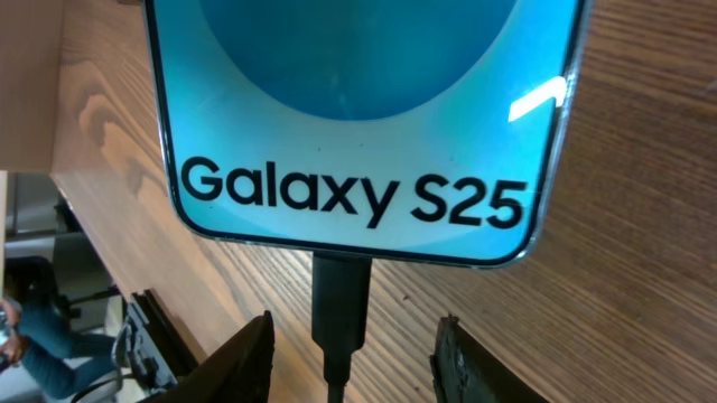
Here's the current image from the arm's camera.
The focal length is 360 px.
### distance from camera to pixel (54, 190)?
Approximately 172.4 cm.

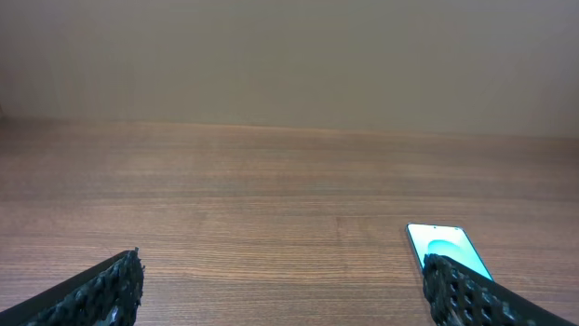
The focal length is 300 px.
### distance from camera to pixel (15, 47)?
Approximately 52.0 cm.

